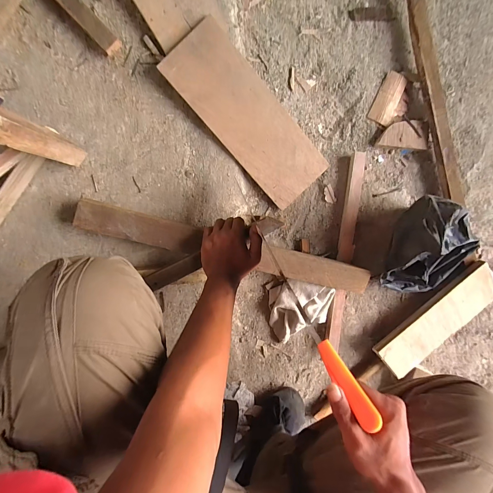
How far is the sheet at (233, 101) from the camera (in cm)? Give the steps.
Edges: (182, 40), (308, 186)
Physical size ≈ 36.6 cm
Apparent size = √((308 − 182)² + (186 − 40)²) = 193 px
Focal length ≈ 270 px
Depth = focal length × physical size ÷ apparent size = 270 × 36.6 ÷ 193 = 51.2 cm
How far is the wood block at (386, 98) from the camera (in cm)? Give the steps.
Edges: (402, 75), (379, 125)
Physical size ≈ 11.4 cm
Apparent size = √((402 − 379)² + (125 − 75)²) = 55 px
Depth = focal length × physical size ÷ apparent size = 270 × 11.4 ÷ 55 = 56.0 cm
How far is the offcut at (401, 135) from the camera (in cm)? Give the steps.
Edges: (374, 145), (427, 144)
Physical size ≈ 11.2 cm
Apparent size = √((427 − 374)² + (145 − 144)²) = 53 px
Depth = focal length × physical size ÷ apparent size = 270 × 11.2 ÷ 53 = 57.1 cm
